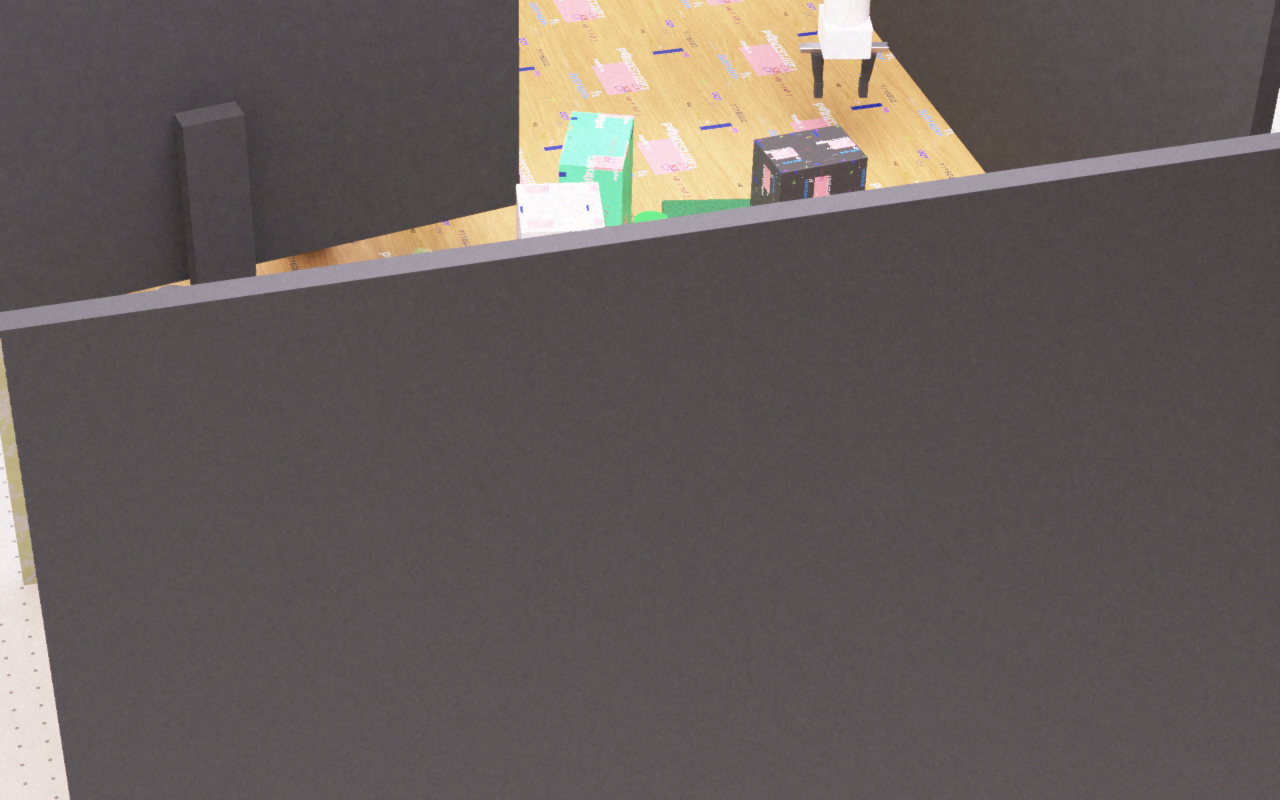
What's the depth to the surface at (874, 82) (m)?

2.8 m

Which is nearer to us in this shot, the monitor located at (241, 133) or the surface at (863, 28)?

the monitor located at (241, 133)

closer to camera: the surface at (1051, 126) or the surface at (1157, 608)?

the surface at (1157, 608)

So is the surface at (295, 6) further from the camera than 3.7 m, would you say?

no

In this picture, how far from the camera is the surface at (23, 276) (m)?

2.2 m

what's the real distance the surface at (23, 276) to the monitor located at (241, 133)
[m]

0.2 m

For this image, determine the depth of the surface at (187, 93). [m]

2.2 m

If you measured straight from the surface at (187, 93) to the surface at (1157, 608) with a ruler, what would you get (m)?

0.9 m

